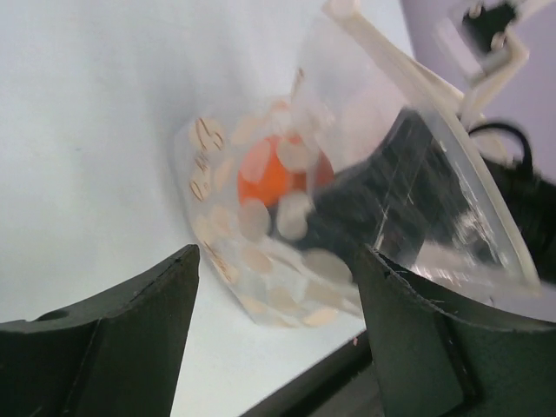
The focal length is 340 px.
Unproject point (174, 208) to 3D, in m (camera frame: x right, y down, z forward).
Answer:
(-0.087, 0.003, 0.293)

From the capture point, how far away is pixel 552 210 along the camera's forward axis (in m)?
0.170

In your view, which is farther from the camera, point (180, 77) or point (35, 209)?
point (180, 77)

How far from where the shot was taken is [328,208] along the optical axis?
195 millimetres

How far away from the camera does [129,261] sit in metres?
0.262

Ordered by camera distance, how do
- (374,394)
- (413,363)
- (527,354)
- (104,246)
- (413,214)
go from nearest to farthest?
(527,354), (413,363), (413,214), (104,246), (374,394)

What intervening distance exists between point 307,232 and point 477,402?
5.73 inches

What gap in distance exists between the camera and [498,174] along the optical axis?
17.8 centimetres

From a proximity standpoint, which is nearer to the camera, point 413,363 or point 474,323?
point 474,323

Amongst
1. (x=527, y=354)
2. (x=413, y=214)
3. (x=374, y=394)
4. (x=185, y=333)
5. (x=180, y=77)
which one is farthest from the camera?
(x=374, y=394)

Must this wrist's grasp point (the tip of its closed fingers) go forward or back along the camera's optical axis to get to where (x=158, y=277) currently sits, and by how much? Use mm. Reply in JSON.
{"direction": "back", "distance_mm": 45}

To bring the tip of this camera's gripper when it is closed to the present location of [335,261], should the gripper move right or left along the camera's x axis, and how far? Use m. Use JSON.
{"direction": "right", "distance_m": 0.037}

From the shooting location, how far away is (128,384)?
0.081 meters

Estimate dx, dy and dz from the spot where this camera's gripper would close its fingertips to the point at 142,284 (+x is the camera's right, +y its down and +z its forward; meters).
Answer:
(-0.037, 0.005, -0.050)

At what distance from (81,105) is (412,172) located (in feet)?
0.790

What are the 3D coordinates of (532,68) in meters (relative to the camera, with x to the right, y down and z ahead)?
(0.497, -0.264, 0.651)

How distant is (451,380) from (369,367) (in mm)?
407

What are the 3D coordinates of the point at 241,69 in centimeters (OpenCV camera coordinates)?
(-3.7, -14.9, 37.7)

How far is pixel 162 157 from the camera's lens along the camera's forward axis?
29.6 cm

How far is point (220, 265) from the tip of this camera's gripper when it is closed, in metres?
0.154

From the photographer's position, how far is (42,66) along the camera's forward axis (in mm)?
246

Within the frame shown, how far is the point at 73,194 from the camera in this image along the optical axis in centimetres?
24.6

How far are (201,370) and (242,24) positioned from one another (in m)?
0.363

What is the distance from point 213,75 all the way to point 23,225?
21.8cm

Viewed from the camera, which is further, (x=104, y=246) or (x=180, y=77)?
(x=180, y=77)

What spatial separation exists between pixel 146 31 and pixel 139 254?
19.8 centimetres

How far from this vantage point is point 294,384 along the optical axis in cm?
34.9
